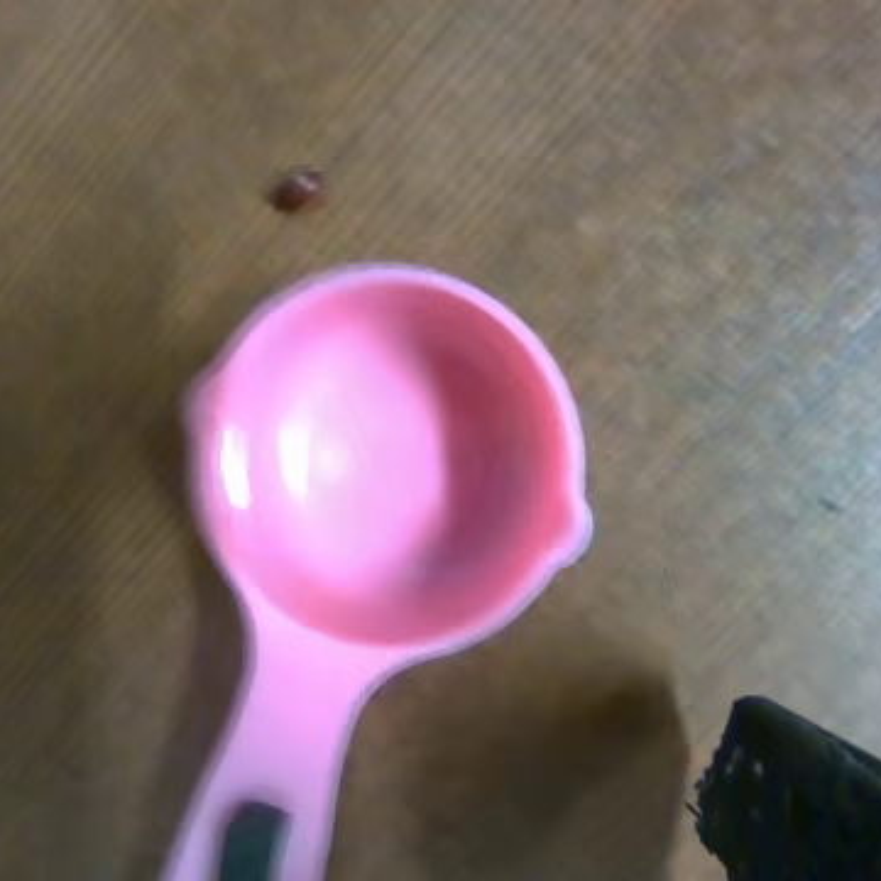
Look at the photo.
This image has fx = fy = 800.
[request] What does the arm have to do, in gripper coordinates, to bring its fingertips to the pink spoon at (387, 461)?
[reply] right by 7 millimetres, then up by 21 millimetres, then forward by 31 millimetres
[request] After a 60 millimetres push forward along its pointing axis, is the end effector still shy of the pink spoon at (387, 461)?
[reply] no
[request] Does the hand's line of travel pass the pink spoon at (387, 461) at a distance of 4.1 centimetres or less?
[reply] yes
